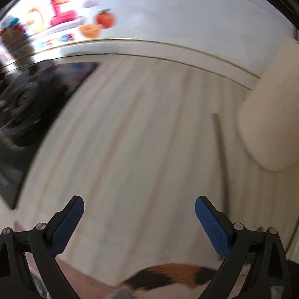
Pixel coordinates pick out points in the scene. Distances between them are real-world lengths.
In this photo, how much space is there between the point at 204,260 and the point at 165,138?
0.192 metres

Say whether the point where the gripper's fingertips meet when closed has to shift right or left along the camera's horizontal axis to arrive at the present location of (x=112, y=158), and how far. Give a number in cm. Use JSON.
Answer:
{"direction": "left", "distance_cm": 4.4}

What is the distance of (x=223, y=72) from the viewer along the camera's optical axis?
0.899 feet

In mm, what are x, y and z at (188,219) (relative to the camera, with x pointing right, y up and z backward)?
(53, -92, -165)

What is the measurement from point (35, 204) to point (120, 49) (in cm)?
40.2

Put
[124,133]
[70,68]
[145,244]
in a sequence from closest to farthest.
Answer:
[145,244]
[124,133]
[70,68]

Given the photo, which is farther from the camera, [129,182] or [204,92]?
[204,92]

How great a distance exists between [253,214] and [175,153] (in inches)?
6.63

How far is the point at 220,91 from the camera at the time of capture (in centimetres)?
25.9

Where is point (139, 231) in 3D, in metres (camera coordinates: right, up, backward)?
(-0.011, -0.105, -0.158)

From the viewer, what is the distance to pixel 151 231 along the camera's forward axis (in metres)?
0.159

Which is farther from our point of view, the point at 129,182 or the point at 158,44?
the point at 158,44

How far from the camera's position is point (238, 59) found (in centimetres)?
22.1

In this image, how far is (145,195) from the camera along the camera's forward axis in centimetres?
17.8

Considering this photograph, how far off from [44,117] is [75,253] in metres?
0.260

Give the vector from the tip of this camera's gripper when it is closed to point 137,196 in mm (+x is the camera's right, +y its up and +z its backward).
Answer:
(-5, -21, -48)

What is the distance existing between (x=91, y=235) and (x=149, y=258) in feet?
0.276

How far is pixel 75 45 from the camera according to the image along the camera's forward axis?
0.974 ft

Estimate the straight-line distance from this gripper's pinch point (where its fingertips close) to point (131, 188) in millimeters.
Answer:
55

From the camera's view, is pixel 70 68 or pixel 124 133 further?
pixel 70 68

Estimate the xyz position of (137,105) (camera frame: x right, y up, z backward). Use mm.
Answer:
(-19, 76, -236)

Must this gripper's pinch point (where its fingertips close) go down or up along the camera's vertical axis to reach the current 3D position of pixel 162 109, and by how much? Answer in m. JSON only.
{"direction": "up", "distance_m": 0.109}

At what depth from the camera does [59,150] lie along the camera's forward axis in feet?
0.665

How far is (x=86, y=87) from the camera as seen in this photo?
26.1 cm

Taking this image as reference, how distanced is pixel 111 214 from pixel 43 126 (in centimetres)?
21.6

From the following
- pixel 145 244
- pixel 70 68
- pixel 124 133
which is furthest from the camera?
pixel 70 68

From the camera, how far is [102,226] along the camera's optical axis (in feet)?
0.522
